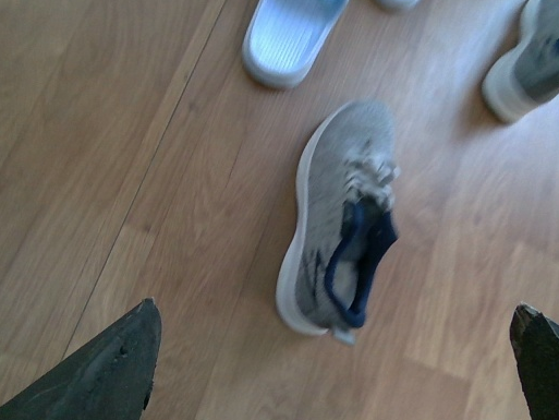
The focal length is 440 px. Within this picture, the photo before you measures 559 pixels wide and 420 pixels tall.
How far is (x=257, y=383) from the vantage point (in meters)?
0.441

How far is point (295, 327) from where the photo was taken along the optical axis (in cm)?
44.2

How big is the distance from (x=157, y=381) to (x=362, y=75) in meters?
0.396

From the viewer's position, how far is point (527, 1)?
58.1cm

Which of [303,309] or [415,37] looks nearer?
[303,309]

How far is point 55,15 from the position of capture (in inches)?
17.40

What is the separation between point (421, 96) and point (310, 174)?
0.201 meters

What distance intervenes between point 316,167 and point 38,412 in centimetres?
38.0

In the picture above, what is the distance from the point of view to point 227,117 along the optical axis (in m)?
0.465

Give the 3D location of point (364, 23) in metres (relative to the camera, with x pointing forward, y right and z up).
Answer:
(0.517, 0.101, 0.220)

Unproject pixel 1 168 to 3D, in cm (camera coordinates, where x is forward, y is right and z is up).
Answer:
(40.9, -25.6, 3.8)

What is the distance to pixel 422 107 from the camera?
0.528m

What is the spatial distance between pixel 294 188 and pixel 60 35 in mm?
278

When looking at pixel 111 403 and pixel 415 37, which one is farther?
pixel 415 37

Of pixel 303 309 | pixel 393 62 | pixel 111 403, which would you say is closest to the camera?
pixel 111 403

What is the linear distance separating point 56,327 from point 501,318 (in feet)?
1.659

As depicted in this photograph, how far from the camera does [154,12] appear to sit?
0.465m

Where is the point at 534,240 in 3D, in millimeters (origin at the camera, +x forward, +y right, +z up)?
(567, 341, -41)

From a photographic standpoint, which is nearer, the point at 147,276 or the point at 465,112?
the point at 147,276

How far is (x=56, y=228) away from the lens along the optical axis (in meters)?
0.412

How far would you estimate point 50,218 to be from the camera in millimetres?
412

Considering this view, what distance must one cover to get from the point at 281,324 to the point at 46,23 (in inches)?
15.04

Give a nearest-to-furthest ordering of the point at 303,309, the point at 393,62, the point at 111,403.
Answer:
1. the point at 111,403
2. the point at 303,309
3. the point at 393,62
